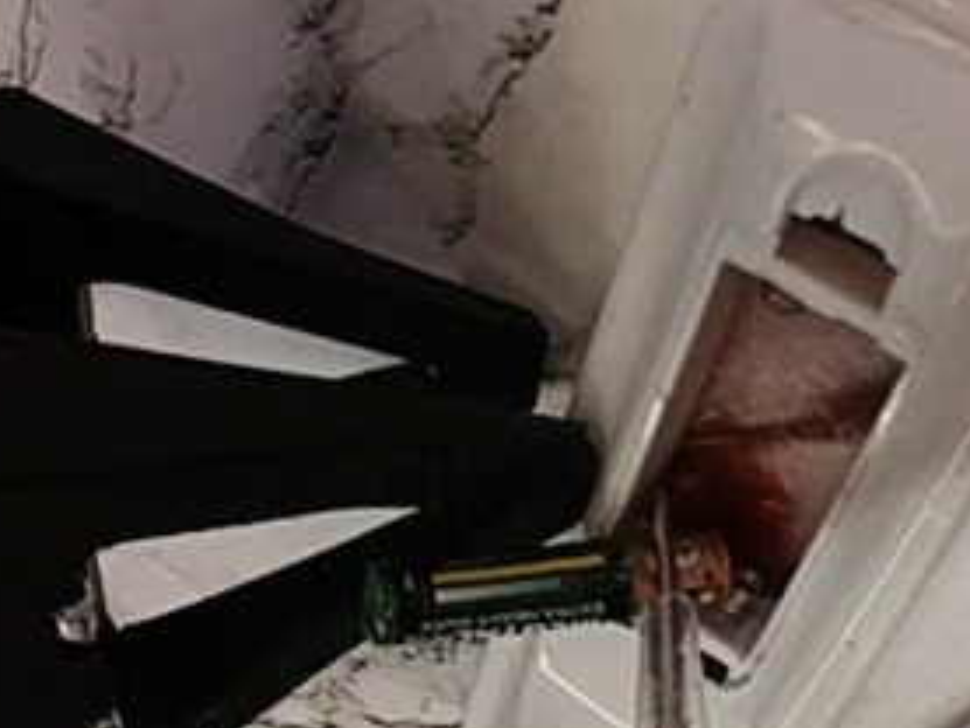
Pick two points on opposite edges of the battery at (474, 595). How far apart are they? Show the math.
Physical size ≈ 3.1 cm
Endpoints: (367, 605), (632, 581)
Size in pixels = √((632 - 367)² + (605 - 581)²) = 266 px
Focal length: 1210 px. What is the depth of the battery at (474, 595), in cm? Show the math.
Distance = focal length × physical size / size in pixels = 1210 × 3.1 / 266 = 14.1 cm
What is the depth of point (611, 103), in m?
0.148
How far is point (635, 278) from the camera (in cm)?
13.3
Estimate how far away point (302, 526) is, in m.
0.204
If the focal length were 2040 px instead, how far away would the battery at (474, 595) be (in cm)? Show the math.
Distance = focal length × physical size / size in pixels = 2040 × 3.1 / 266 = 23.8 cm
